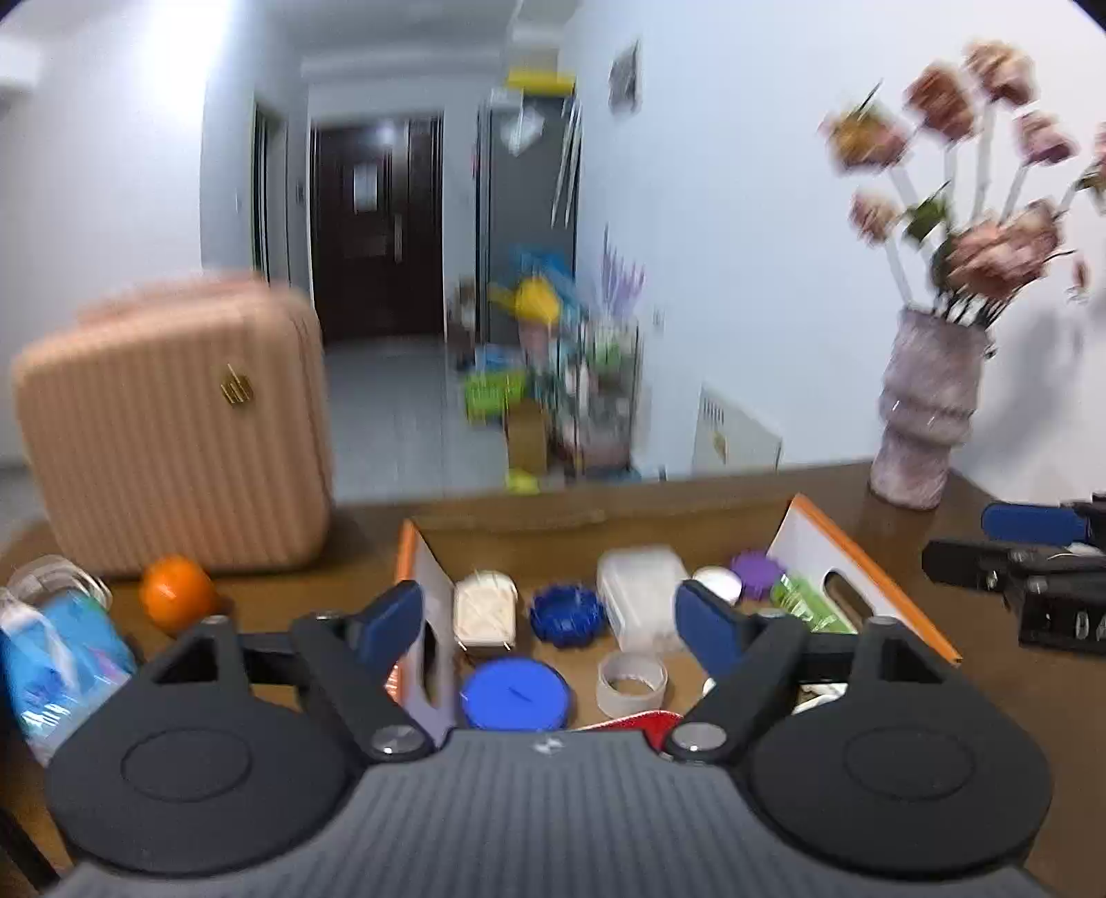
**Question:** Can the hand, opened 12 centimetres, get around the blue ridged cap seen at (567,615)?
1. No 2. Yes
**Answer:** 2

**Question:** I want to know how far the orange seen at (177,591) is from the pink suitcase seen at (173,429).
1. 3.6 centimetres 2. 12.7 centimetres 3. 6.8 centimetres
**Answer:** 2

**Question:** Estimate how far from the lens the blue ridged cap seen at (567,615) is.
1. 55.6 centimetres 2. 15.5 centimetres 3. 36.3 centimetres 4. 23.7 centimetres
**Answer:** 3

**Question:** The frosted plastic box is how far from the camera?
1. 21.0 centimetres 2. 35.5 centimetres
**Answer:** 2

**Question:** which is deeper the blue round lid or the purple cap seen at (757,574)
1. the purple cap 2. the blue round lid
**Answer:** 1

